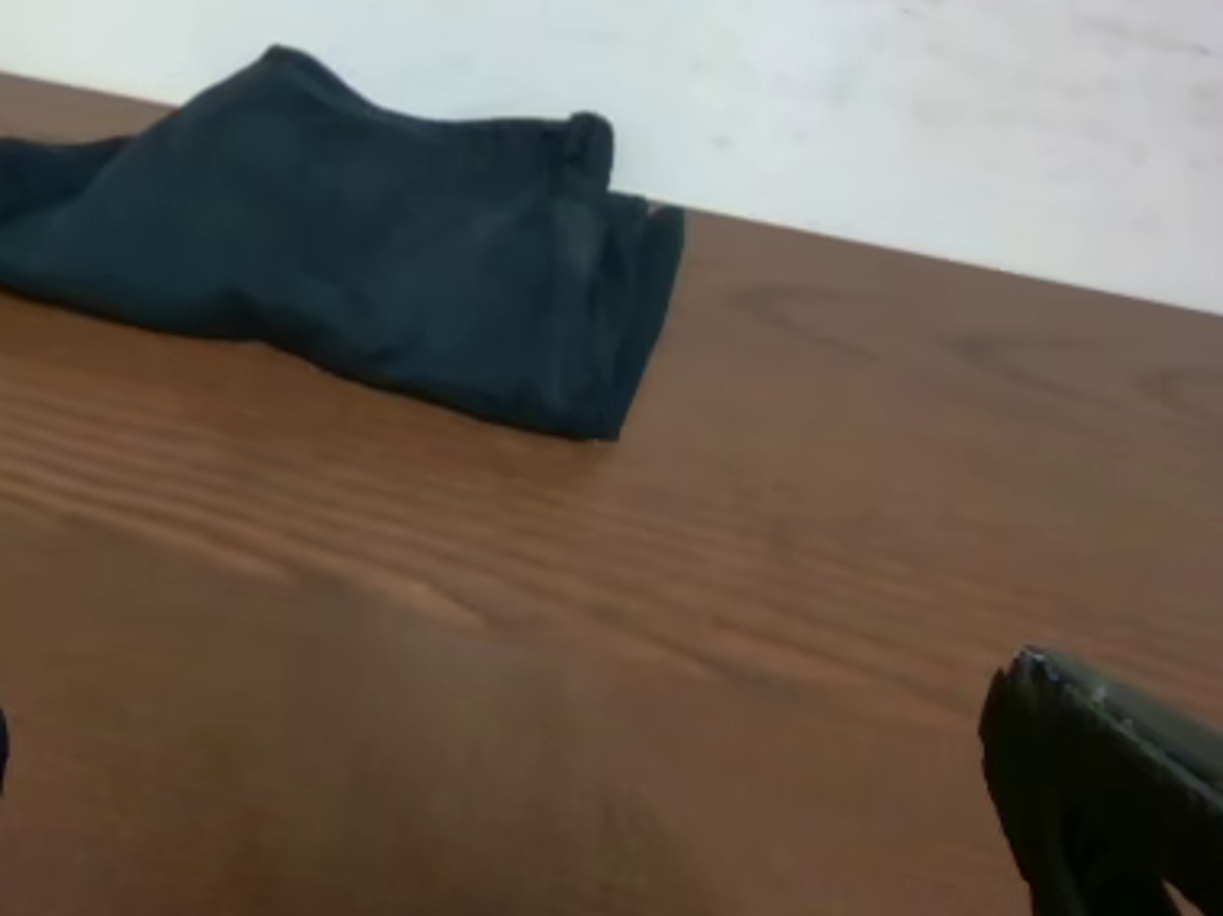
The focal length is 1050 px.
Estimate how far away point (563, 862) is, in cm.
26.1
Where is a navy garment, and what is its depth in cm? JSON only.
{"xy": [421, 249], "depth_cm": 44.3}
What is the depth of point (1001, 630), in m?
0.353
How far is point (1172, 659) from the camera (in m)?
0.352
